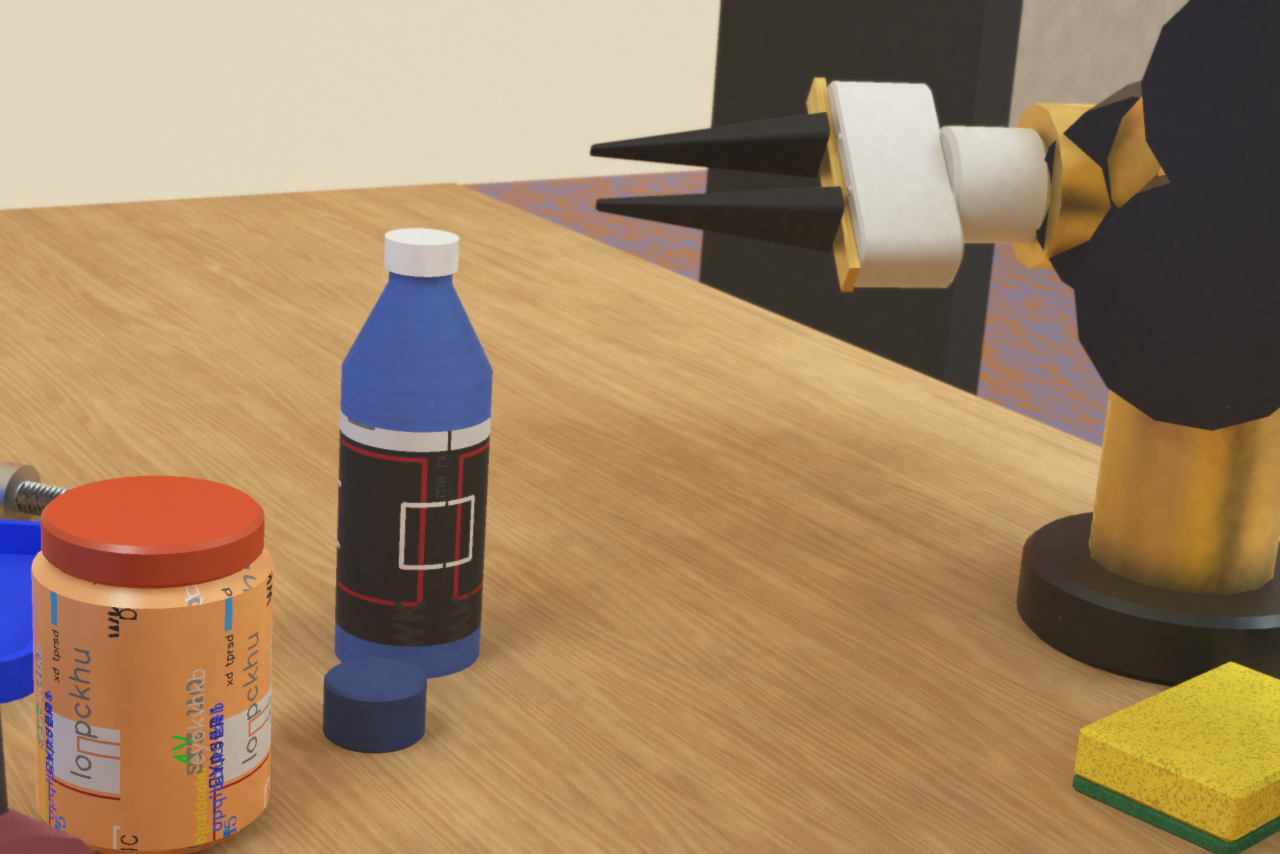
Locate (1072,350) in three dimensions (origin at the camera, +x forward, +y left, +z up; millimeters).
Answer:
(4628, -920, 163)

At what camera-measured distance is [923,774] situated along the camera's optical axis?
33.72 inches

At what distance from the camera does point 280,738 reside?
84.9 cm

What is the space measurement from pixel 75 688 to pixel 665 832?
21.8cm

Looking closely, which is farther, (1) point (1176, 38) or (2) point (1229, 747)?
(1) point (1176, 38)

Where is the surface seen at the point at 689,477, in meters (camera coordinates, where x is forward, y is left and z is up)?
(1.184, -0.027, -0.027)

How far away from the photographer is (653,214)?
1064mm

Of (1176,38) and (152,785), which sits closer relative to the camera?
(152,785)

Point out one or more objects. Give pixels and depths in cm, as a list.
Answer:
- bottle (413, 468): 88.1 cm
- cylinder (374, 705): 83.5 cm

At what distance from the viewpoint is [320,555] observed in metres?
1.04

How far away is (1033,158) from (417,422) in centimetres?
37.6

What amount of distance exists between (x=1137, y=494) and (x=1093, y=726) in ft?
0.52

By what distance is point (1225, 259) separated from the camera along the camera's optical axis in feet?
2.97

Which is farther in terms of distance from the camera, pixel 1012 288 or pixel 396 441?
pixel 1012 288

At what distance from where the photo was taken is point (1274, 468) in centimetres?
96.0

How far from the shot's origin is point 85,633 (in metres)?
0.72

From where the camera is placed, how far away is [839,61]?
3368 mm

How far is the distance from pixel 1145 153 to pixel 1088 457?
292mm
